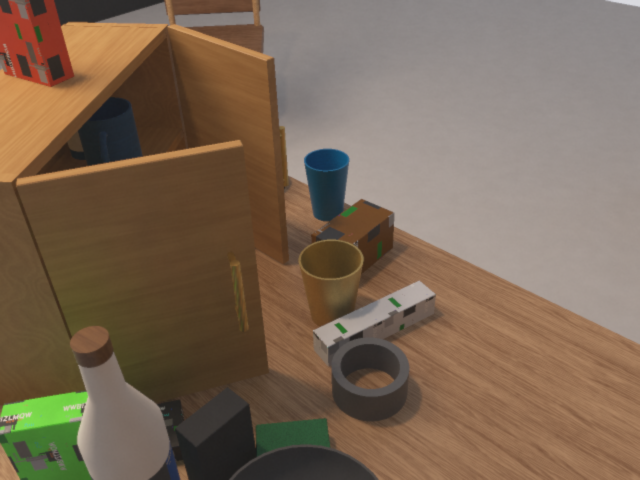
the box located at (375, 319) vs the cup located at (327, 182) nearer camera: The box.
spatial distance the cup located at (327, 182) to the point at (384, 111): 218 centimetres.
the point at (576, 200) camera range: 249 centimetres.
